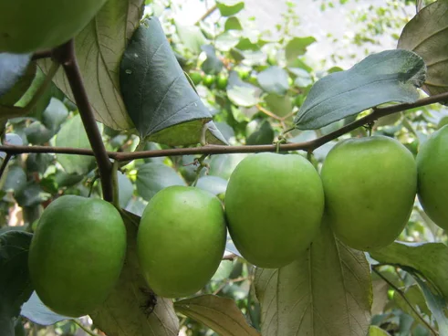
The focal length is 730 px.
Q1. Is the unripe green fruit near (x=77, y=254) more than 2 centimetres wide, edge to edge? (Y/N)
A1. Y

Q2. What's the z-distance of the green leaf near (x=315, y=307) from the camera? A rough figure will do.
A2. About 35 centimetres

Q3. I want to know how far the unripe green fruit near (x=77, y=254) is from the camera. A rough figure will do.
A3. About 28 centimetres

